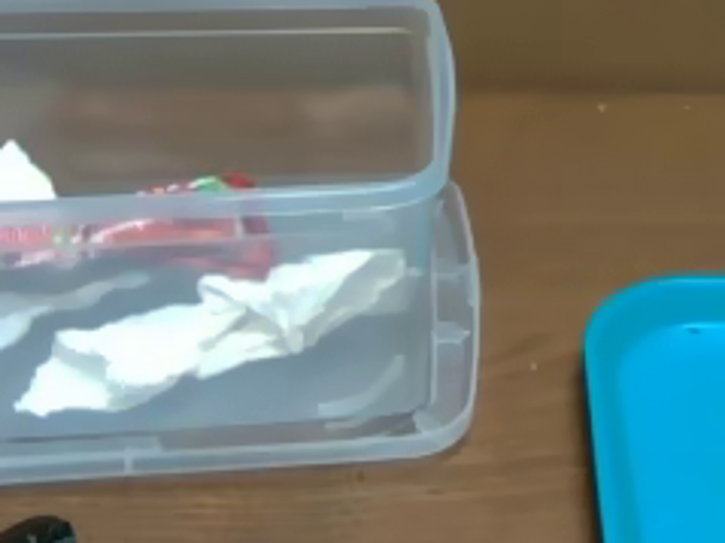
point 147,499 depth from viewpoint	34.2 centimetres
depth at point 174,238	32.6 centimetres
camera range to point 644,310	38.1 centimetres
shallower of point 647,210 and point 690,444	Point 690,444
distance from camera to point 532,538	30.8 centimetres
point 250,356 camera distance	36.1 centimetres
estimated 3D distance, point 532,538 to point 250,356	11.8 centimetres
